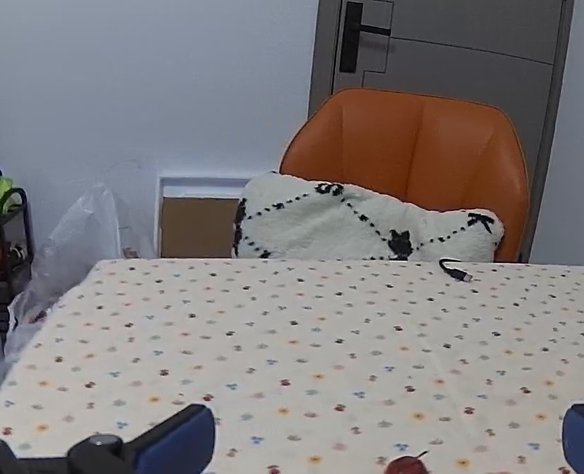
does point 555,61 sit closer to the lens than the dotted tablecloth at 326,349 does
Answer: No
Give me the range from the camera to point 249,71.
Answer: 167.9 cm or so.
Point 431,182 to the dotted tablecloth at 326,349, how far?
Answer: Close to 67.4 cm.
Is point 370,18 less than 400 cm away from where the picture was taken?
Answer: Yes
